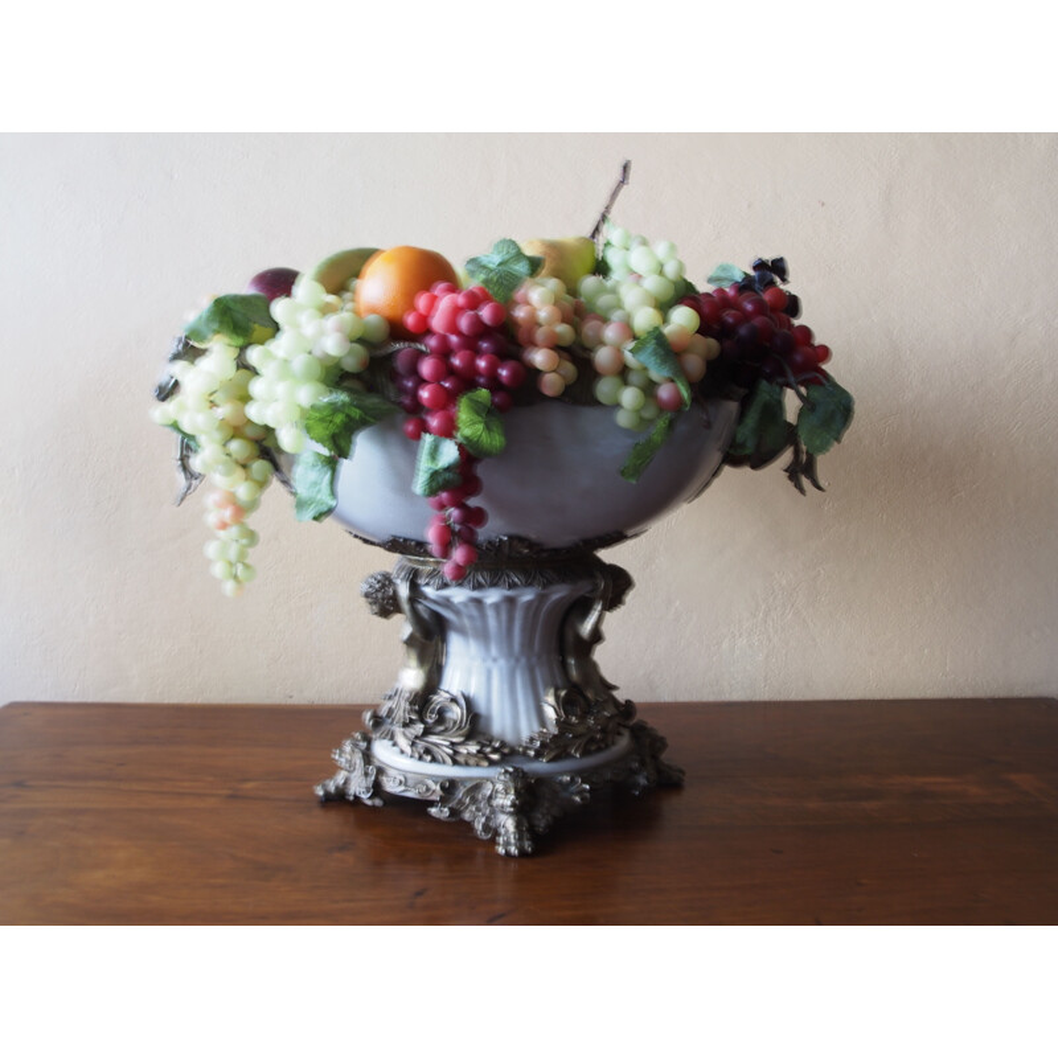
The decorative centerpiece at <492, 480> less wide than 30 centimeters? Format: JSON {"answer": false}
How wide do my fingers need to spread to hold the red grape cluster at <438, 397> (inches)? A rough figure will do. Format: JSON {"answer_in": 3}
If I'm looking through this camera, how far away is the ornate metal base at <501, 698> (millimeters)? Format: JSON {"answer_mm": 1371}
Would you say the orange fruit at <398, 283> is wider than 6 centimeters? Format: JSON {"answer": true}
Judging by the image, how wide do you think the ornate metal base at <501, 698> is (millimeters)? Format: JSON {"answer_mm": 272}
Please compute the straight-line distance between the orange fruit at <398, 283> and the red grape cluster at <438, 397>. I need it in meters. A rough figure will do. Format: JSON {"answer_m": 0.10}
